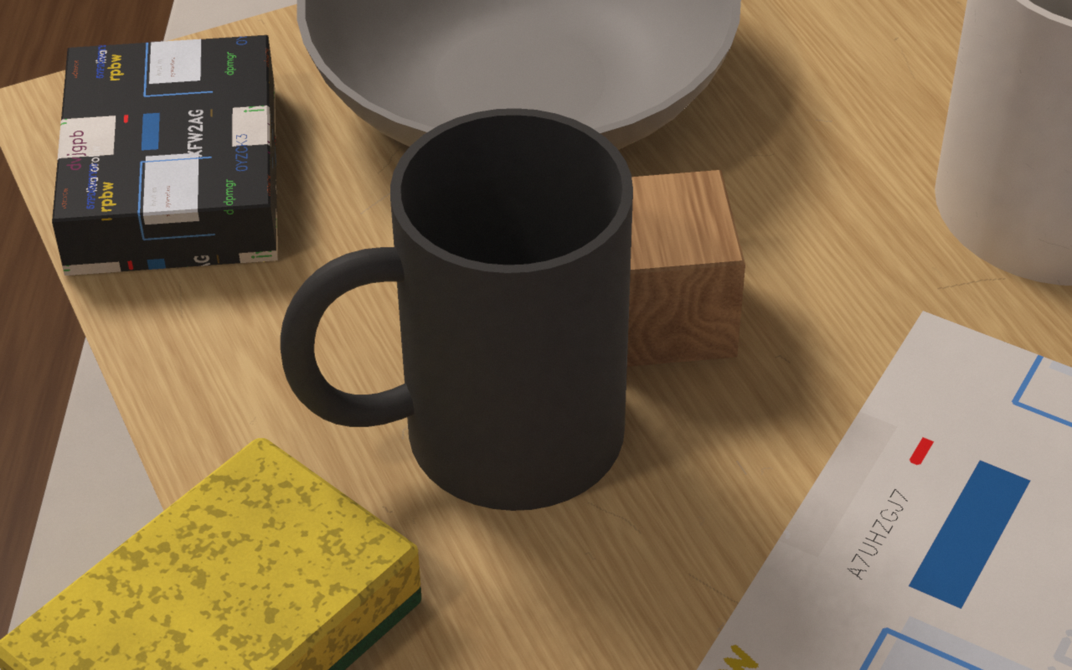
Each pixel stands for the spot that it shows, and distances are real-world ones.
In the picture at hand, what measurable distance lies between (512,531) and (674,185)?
0.13m

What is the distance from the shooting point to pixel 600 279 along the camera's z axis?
1.938 ft

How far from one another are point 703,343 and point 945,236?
0.344 feet

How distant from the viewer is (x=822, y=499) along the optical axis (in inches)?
25.57

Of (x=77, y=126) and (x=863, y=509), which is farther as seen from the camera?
(x=77, y=126)

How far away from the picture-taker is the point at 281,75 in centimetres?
79.1

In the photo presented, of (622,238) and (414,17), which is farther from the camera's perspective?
(414,17)

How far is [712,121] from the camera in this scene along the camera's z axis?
772mm

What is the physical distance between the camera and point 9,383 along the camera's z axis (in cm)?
157.4

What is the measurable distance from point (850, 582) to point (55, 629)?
22.9 centimetres

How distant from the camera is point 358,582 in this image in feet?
1.96

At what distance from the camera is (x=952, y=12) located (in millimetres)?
814

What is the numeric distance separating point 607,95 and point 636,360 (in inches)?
5.19

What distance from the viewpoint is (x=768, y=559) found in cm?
63.4

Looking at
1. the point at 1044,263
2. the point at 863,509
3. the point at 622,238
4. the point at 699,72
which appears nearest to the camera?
the point at 622,238

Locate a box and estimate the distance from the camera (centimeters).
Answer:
(167, 156), 72.1 centimeters

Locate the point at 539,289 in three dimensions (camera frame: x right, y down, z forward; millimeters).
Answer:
(1, -12, 580)

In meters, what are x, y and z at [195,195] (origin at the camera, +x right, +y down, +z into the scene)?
(-0.113, -0.046, 0.707)

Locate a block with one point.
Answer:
(683, 270)
